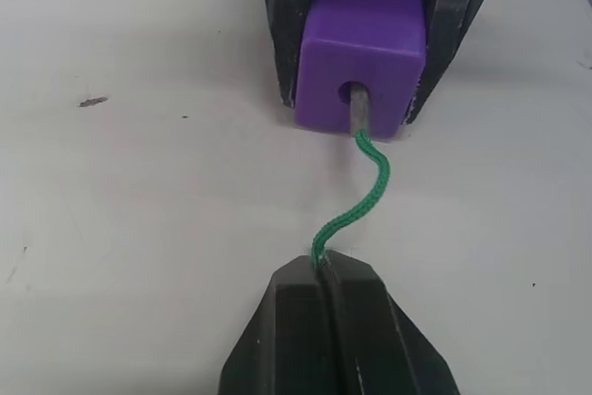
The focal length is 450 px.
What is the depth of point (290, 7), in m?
0.105
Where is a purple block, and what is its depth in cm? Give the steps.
Pixel: (364, 24)
Edge pixels: (302, 47), (424, 63)
Apparent span = √((424 − 302)² + (63 − 47)²) = 123 px
Real span ≈ 2.8 cm
Depth = focal length × real span / apparent span = 450 × 2.8 / 123 = 10.2 cm
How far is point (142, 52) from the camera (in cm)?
13.5
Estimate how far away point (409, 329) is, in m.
0.071
